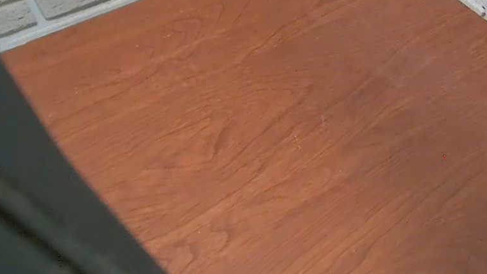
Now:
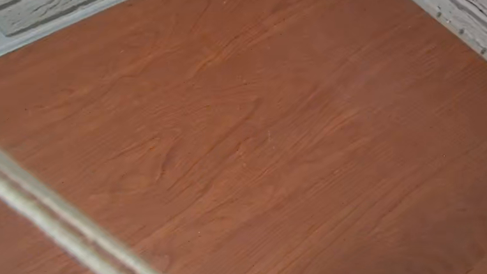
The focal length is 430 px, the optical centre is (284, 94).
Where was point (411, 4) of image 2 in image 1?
[457, 3]
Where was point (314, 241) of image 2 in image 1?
[376, 222]
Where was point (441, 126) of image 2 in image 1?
out of view
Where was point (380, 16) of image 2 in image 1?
[426, 13]
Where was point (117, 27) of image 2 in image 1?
[162, 13]
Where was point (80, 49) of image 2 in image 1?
[125, 32]
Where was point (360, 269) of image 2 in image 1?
[425, 252]
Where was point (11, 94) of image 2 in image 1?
[57, 72]
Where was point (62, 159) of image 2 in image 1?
[111, 135]
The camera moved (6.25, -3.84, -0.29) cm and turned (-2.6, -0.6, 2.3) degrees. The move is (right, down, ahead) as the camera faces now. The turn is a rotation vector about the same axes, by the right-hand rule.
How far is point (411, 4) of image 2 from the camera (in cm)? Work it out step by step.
Same point in image 1: (457, 3)
Lens distortion: small, but non-square pixels can throw off triangulation
Depth by eye ≈ 56.0 cm
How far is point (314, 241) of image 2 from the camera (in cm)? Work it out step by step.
Same point in image 1: (376, 222)
Lens distortion: small, but non-square pixels can throw off triangulation
Depth by eye ≈ 38.9 cm
